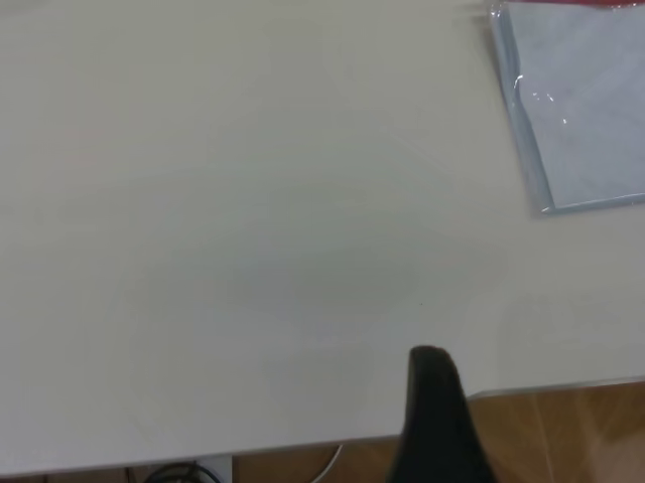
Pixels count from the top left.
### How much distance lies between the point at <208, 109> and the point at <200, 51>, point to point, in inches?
2.7 inches or so.

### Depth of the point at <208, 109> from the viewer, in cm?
It's roughly 56.8 centimetres from the lens.

